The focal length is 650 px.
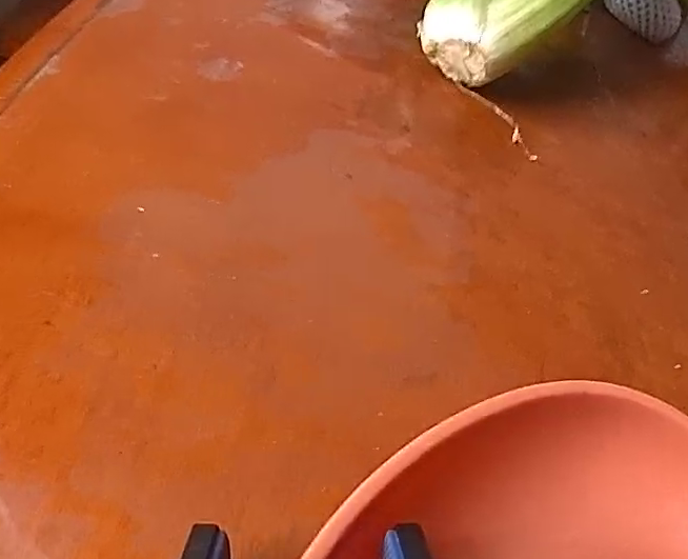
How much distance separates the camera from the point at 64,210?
0.585ft

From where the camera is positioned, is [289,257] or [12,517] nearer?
[12,517]

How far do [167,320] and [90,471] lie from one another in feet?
0.15

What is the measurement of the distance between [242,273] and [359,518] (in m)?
0.09

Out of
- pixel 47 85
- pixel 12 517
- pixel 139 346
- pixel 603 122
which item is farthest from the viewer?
pixel 603 122

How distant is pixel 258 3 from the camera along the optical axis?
29.4cm

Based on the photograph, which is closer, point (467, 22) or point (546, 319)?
point (546, 319)

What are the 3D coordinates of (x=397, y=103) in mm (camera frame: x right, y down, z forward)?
(22, -73, 261)

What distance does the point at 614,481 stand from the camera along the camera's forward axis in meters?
0.14

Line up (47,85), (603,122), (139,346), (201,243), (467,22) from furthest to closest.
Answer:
(603,122) → (467,22) → (47,85) → (201,243) → (139,346)

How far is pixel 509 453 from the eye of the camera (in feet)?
0.45

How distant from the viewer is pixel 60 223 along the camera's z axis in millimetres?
174

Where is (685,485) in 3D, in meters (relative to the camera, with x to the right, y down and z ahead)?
(0.089, 0.050, 0.143)

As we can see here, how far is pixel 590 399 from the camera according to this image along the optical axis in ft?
0.47

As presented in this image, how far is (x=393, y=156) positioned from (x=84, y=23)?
0.15m

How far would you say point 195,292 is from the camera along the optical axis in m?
0.17

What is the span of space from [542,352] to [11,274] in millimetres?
155

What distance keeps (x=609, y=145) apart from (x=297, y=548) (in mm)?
249

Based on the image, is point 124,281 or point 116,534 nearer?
point 116,534

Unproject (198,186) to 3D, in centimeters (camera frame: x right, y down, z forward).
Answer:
(-4.5, -3.0, 19.8)

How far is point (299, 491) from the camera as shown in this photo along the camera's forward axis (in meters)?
0.14

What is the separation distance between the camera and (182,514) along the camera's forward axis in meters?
0.13

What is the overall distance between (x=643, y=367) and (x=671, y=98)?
25.6 cm
